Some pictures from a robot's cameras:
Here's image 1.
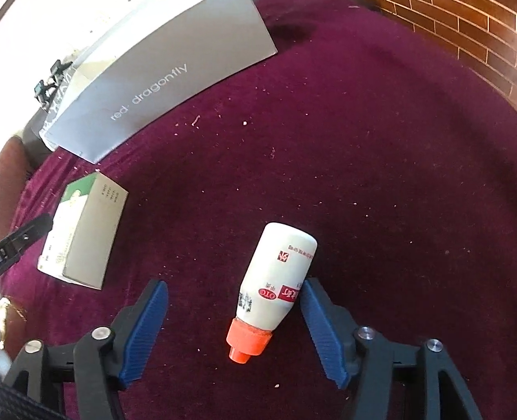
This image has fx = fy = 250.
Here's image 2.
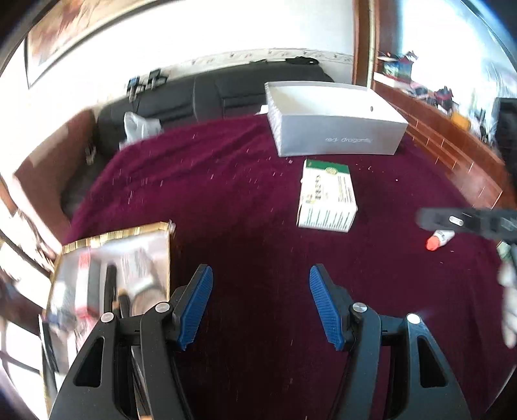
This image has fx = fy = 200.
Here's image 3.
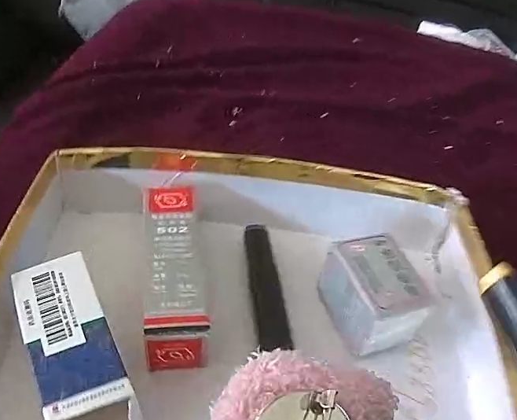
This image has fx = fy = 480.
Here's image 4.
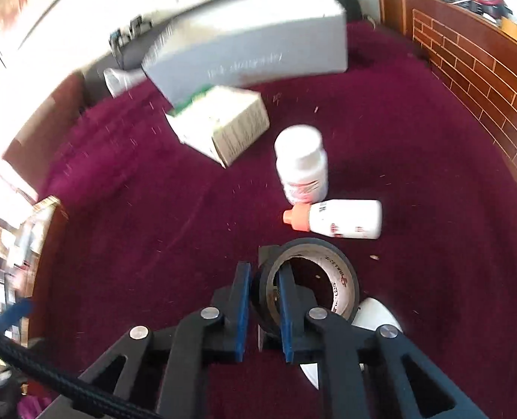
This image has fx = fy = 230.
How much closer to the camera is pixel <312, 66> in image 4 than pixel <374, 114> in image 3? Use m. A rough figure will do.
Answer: 0.12
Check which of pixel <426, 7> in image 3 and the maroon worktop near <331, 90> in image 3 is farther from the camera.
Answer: pixel <426, 7> in image 3
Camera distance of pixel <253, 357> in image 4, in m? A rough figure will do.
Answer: 0.13
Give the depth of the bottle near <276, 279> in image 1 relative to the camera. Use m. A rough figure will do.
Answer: 0.10
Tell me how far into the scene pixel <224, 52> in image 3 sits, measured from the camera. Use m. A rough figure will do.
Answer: 0.42
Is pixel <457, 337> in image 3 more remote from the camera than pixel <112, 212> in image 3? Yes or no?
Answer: no
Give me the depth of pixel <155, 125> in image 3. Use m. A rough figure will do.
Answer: 0.33
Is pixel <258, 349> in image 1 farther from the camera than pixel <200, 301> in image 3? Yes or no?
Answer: no
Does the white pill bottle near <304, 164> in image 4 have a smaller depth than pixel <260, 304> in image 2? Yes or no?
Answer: yes
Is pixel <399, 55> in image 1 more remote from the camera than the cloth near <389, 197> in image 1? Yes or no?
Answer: yes
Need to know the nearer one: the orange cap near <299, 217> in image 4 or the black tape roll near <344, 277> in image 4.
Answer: black tape roll
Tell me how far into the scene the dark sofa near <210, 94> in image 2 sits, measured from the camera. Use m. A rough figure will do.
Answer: 1.05
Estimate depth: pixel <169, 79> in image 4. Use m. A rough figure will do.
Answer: 0.28
